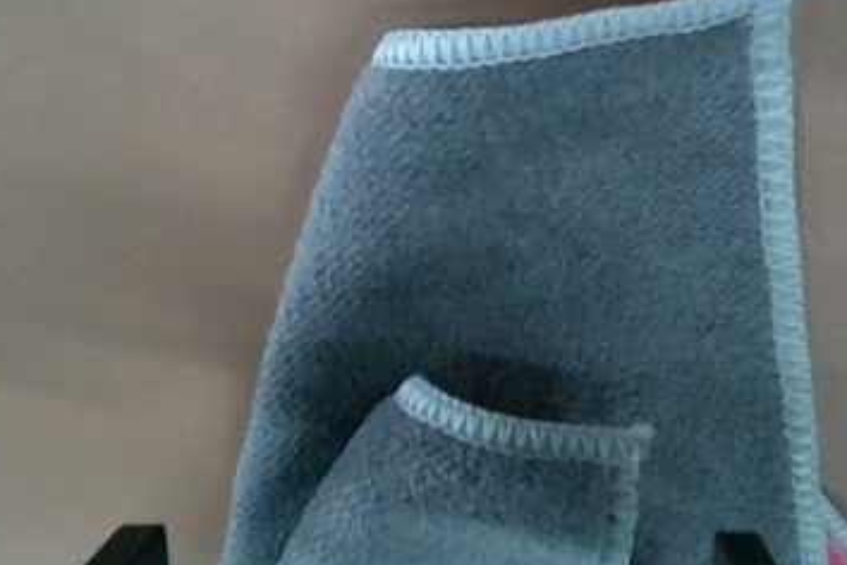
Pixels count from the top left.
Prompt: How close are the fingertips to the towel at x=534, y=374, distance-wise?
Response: Measured at the fingertips, my distance to the towel at x=534, y=374 is 3.6 centimeters.

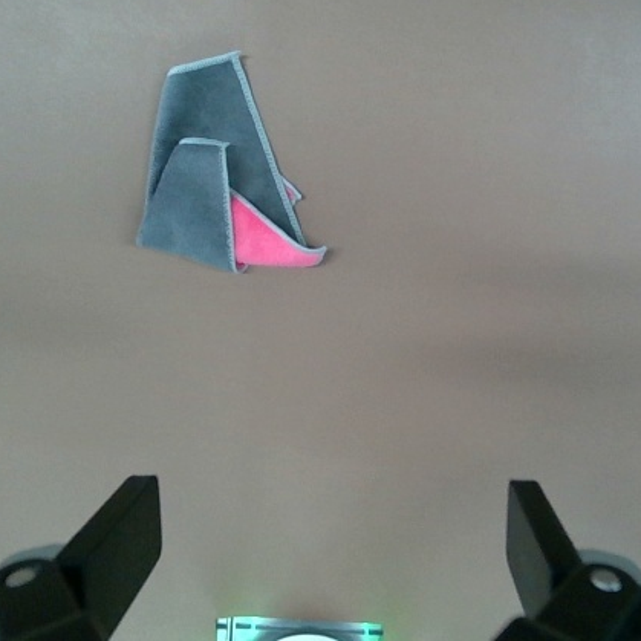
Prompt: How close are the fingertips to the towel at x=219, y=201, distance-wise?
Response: Measured at the fingertips, my distance to the towel at x=219, y=201 is 41.2 centimeters.

